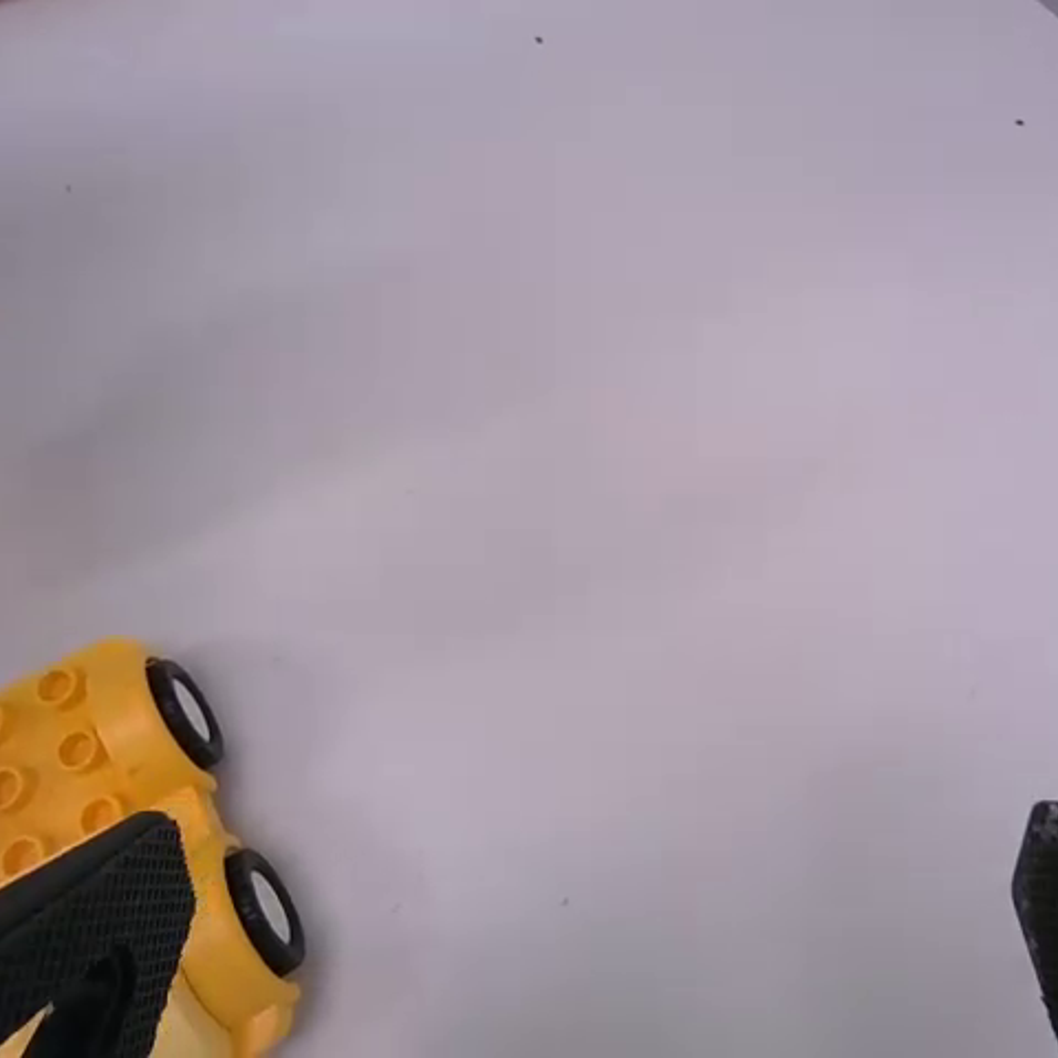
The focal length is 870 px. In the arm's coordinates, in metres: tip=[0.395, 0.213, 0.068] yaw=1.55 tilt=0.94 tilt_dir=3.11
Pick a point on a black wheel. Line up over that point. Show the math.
Black wheel: pixel (265, 904)
Going straight down, the gripper lands at: (597, 923)
Offset right in the image ≈ -0.068 m
Offset up in the image ≈ 0.003 m
Image right, in the arm's axes = (cos(yaw), sin(yaw)) = (cos(1.55), sin(1.55)) = (0.021, 1.000)
Image up, in the arm's axes = (-sin(yaw), cos(yaw)) = (-1.000, 0.021)
Move = offset right × image right + offset up × image up = -0.068 × (0.021, 1.000) + 0.003 × (-1.000, 0.021) = (-0.004, -0.068) m
New position = tip + move = (0.395, 0.213) + (-0.004, -0.068) = (0.391, 0.145) m
Length of the move = √((-0.004)² + (-0.068)²) = 0.068 m
Lined up before the move (within 0.02 m)? 0.068 ≥ 0.02, so no
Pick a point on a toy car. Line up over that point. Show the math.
Toy car: pixel (102, 737)
Going straight down, the gripper lands at: (597, 923)
Offset right in the image ≈ -0.102 m
Offset up in the image ≈ 0.033 m
Image right, in the arm's axes = (cos(yaw), sin(yaw)) = (cos(1.55), sin(1.55)) = (0.021, 1.000)
Image up, in the arm's axes = (-sin(yaw), cos(yaw)) = (-1.000, 0.021)
Move = offset right × image right + offset up × image up = -0.102 × (0.021, 1.000) + 0.033 × (-1.000, 0.021) = (-0.035, -0.101) m
New position = tip + move = (0.395, 0.213) + (-0.035, -0.101) = (0.360, 0.112) m
Length of the move = √((-0.035)² + (-0.101)²) = 0.107 m
Lined up before the move (within 0.02 m)? 0.107 ≥ 0.02, so no
